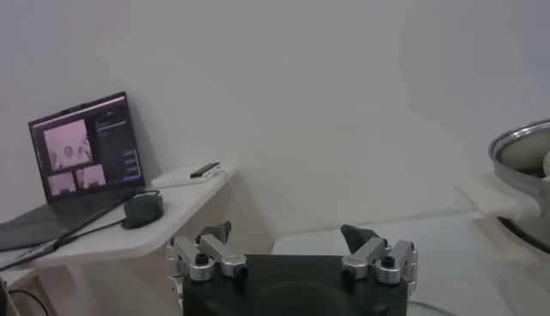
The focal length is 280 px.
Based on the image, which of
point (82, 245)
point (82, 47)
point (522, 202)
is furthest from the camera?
point (82, 47)

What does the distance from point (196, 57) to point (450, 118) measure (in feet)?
1.899

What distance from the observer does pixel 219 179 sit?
637 millimetres

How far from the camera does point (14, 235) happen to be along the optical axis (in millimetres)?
596

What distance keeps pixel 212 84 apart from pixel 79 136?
425 mm

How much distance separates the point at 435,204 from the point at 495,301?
251 millimetres

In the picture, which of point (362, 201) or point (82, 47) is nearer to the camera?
point (362, 201)

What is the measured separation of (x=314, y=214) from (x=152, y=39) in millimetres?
587

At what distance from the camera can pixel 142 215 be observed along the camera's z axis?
47.8 centimetres

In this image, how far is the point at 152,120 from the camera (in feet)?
2.447

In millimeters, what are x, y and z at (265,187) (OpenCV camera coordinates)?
(-27, 71, 716)

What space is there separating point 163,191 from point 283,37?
43.9cm

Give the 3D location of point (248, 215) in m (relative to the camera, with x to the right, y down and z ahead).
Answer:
(-0.073, 0.149, 0.748)

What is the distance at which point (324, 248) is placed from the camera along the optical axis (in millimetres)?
636

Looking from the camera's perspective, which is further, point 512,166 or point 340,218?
point 340,218

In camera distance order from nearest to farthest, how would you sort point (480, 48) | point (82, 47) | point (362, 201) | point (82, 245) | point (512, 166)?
point (512, 166) < point (82, 245) < point (480, 48) < point (362, 201) < point (82, 47)

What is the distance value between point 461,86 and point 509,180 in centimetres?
31.9

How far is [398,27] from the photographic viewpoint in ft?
1.814

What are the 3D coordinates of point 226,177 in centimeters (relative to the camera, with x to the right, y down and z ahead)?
(-11.6, 4.1, 65.6)

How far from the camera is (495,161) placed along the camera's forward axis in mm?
328

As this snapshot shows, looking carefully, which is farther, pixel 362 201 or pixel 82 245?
pixel 362 201

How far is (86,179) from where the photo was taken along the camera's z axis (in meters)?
0.790

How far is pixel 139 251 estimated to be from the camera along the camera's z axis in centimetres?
40.2
